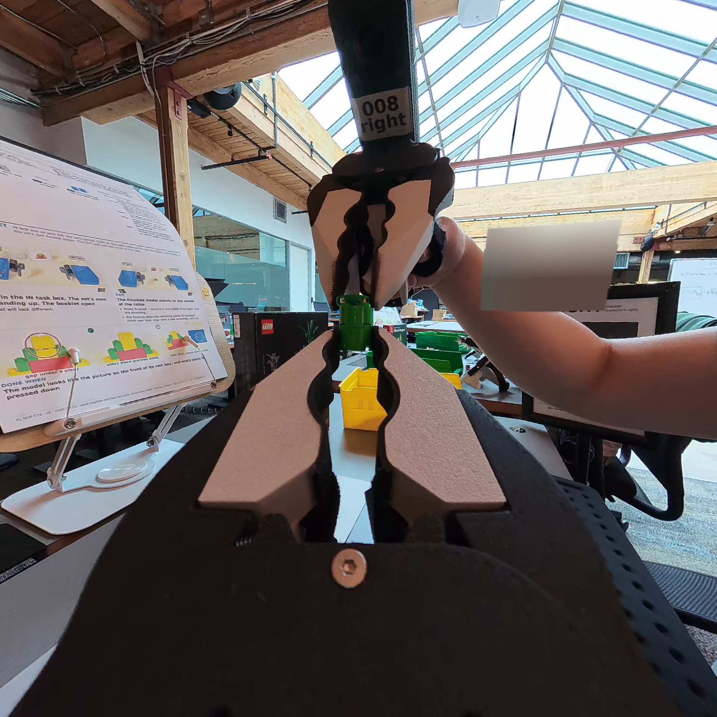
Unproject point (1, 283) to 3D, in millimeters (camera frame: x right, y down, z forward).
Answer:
(-387, -81, 326)

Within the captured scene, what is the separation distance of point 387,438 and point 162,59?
13.006 feet

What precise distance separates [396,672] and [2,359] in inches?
18.27

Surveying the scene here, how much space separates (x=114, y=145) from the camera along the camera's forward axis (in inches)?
135.85

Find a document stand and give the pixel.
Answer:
(121, 420)

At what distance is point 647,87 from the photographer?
186.57 inches

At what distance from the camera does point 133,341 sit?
428 millimetres

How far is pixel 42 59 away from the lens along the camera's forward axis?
2.86 meters

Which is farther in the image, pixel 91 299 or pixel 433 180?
pixel 91 299

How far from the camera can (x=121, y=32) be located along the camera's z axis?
2.73 m

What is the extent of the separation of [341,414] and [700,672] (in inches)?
25.04

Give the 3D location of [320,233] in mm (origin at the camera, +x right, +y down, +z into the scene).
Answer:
(-21, -69, 166)

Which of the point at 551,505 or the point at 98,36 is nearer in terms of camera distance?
the point at 551,505

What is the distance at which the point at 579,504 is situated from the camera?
406 mm

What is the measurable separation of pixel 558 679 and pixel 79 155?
196.36 inches

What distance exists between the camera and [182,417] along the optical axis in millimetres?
2577

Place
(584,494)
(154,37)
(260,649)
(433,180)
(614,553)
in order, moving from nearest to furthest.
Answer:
(260,649) < (433,180) < (614,553) < (584,494) < (154,37)

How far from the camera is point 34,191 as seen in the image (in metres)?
0.38
